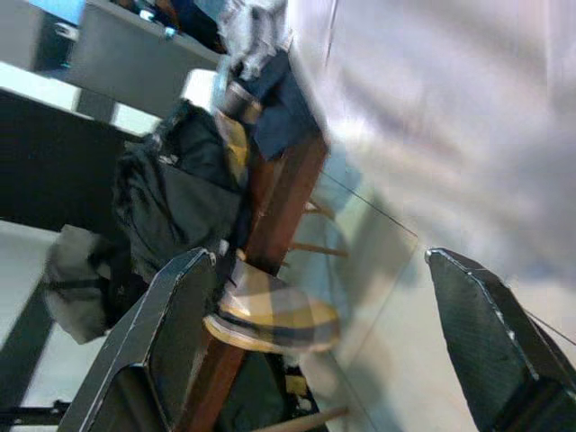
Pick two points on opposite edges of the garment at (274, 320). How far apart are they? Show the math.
Actual size ≈ 11.8 cm
Opposite edges: (260, 350), (292, 287)
Size in pixels = sqrt((292 - 260)^2 + (350 - 287)^2) = 71 px
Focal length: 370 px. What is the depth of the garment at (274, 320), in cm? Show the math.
Depth = focal length * actual size / size in pixels = 370 * 11.8 / 71 = 61.5 cm
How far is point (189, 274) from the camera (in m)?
0.091
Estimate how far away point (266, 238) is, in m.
0.584
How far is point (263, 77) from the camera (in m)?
0.603
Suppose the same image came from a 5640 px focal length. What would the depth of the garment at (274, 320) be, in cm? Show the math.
Depth = focal length * actual size / size in pixels = 5640 * 11.8 / 71 = 937.4 cm
